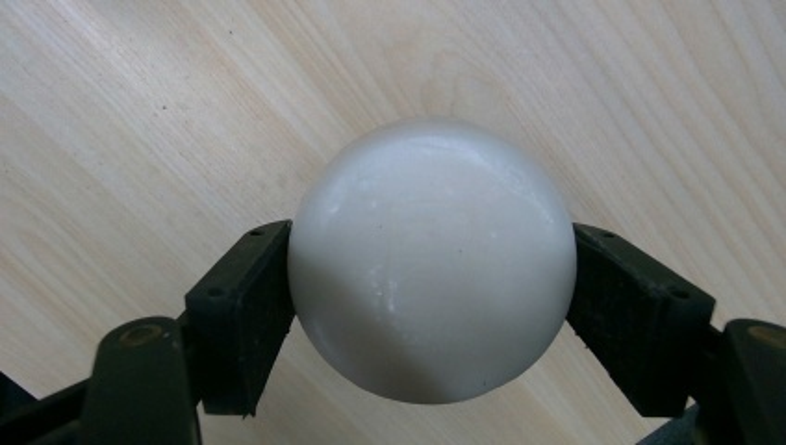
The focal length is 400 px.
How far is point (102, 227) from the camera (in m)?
0.183
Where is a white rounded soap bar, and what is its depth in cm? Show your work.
Location: (432, 245)
Edges: (330, 364), (532, 162)
Apparent size = √((532 - 330)² + (364 - 162)²) = 286 px
Actual size ≈ 5.7 cm
Depth = focal length × actual size / apparent size = 400 × 5.7 / 286 = 8.0 cm
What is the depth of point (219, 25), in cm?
16.5
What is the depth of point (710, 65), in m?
0.177
